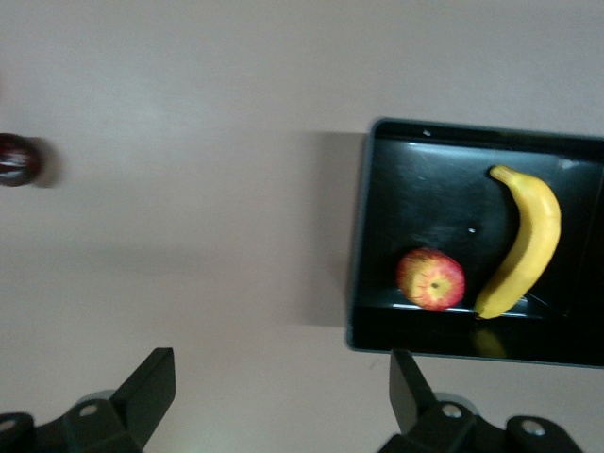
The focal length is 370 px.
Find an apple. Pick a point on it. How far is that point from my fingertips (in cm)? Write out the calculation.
Where the fingertips would meet: at (282, 368), depth ≈ 16.4 cm
Apple: at (430, 278), depth ≈ 41.1 cm
Forward = object depth - fingertip depth = 41.1 - 16.4 = 24.7 cm
Right of the fingertips ≈ 15.2 cm
Down from the fingertips ≈ -0.8 cm
Distance = sqrt(forward^2 + right^2 + down^2) = sqrt(24.7^2 + 15.2^2 + (-0.8)^2) = 29.0 cm
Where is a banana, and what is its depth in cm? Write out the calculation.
Position in the image: (525, 263)
Edges: (513, 304), (528, 175)
Size in pixels = sqrt((528 - 513)^2 + (304 - 175)^2) = 130 px
Real size ≈ 15.8 cm
Distance = focal length * real size / size in pixels = 370 * 15.8 / 130 = 45.0 cm
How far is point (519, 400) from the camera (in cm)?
51.4
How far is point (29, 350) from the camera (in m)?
0.506
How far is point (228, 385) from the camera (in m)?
0.513
